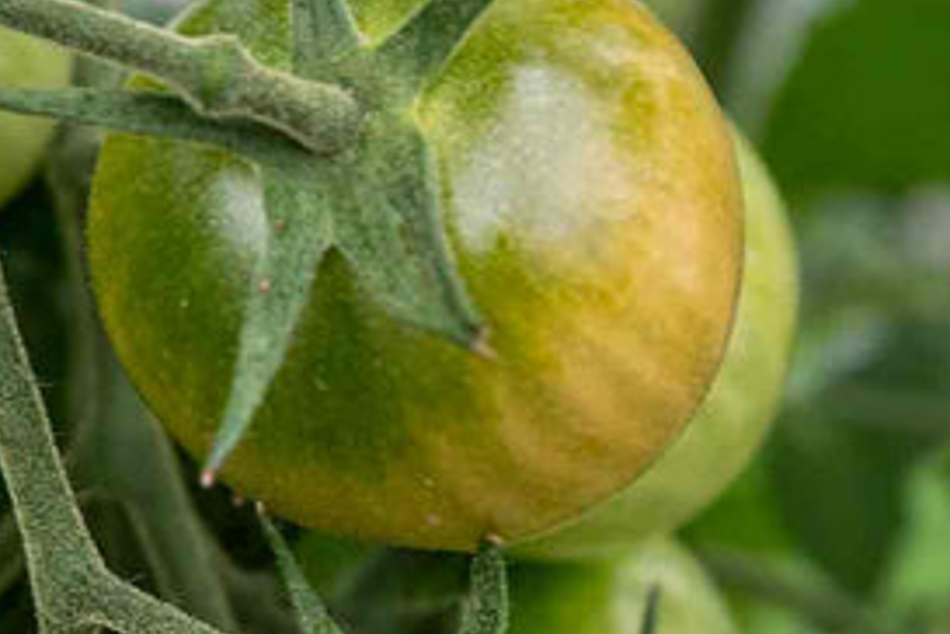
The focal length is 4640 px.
The distance from the camera to the green tomato at (527, 245) is 27.9 centimeters.
